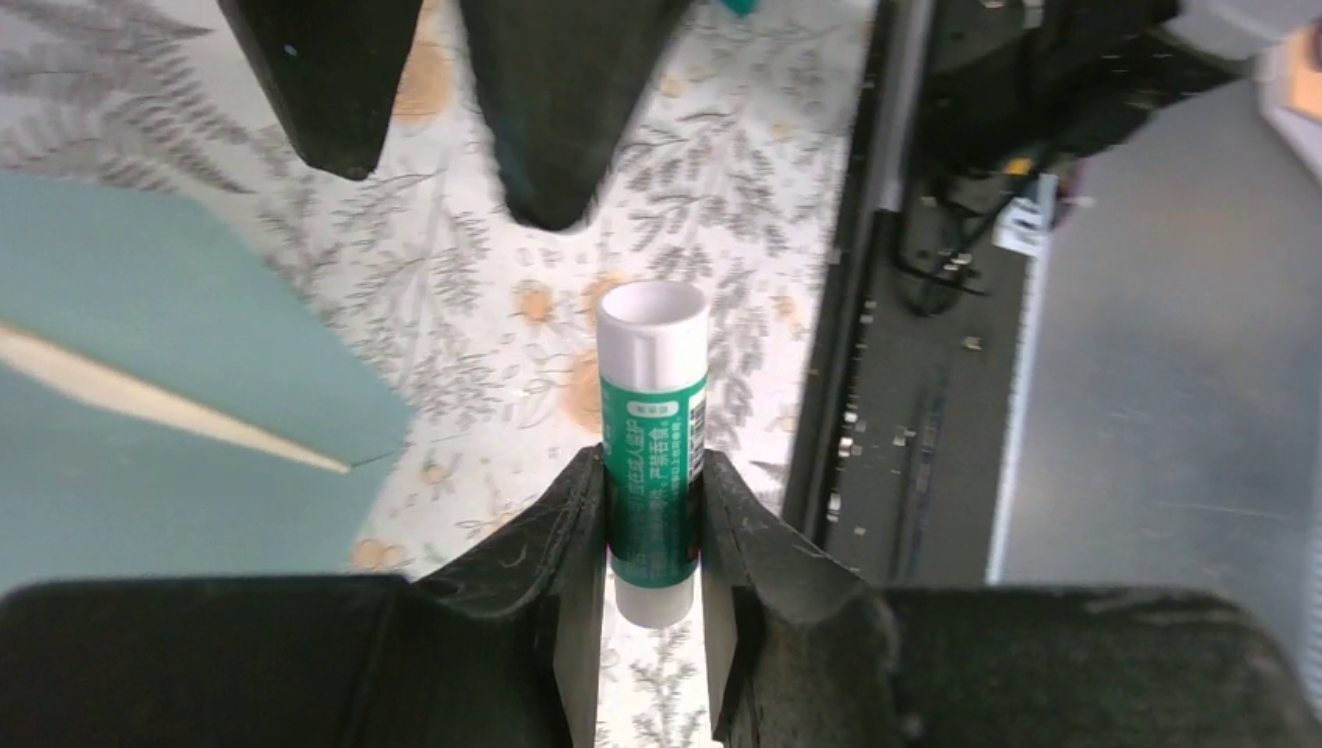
<question>need width of the green glue stick
Answer in mm. Tell me briefly.</question>
<answer>Just about 18 mm.</answer>
<question>Distance of the grey-teal envelope from the lens? Answer in mm. Tell me briefly.</question>
<answer>Roughly 264 mm.</answer>
<question>What's the z-distance of the black base rail from the camera? Answer in mm. Tell me briefly.</question>
<answer>I'd estimate 392 mm.</answer>
<question>Seen from the camera, which is farther off, the letter or the green glue stick? Tell me briefly.</question>
<answer>That would be the letter.</answer>
